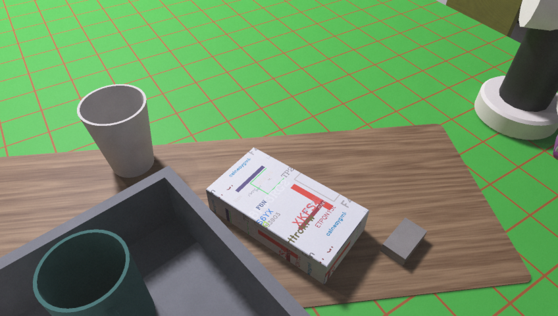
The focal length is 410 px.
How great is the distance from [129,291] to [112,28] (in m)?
0.636

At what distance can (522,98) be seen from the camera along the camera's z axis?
577 millimetres

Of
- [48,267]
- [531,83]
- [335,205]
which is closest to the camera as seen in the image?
[48,267]

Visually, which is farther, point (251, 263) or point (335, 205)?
point (335, 205)

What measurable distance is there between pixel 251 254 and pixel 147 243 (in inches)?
6.08

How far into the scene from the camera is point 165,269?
17.48 inches

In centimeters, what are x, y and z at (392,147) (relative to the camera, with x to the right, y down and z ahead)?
(16.1, -1.5, 58.2)

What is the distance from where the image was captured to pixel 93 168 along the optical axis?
551 millimetres

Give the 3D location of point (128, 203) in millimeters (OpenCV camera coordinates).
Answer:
(-156, 47, 426)

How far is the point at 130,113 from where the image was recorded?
53.8 centimetres

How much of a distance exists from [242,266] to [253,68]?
0.431 m

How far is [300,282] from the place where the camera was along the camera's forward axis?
437 mm

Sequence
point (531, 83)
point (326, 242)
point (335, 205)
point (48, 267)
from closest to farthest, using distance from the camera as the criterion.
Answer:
point (48, 267) < point (326, 242) < point (335, 205) < point (531, 83)

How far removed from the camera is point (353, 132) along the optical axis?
60.3cm

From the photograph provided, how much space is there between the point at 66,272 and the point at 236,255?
0.152m

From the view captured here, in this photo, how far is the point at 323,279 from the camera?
0.428 meters

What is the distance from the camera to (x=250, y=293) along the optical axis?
0.400 metres

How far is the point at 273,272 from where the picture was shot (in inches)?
17.54

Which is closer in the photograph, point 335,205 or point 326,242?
point 326,242

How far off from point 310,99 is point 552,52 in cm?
33.0

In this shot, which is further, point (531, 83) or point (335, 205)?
point (531, 83)

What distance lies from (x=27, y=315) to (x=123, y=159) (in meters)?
0.193

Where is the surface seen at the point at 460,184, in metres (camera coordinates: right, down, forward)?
(0.235, 0.035, 0.533)
